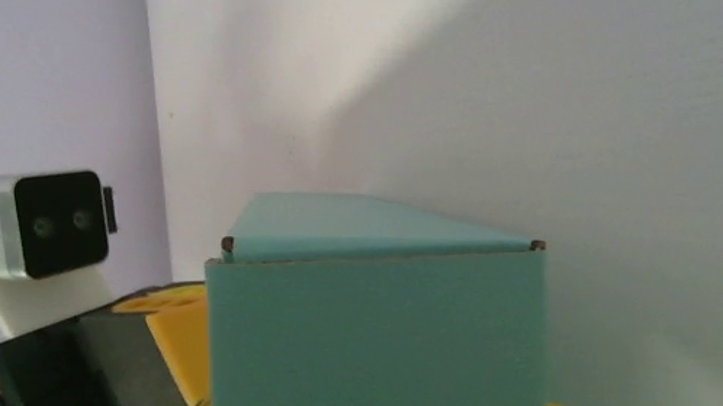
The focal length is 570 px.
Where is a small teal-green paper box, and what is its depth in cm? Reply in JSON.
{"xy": [379, 325], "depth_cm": 6.8}
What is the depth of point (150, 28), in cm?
58.9
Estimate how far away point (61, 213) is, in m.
0.21
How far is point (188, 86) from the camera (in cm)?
45.3
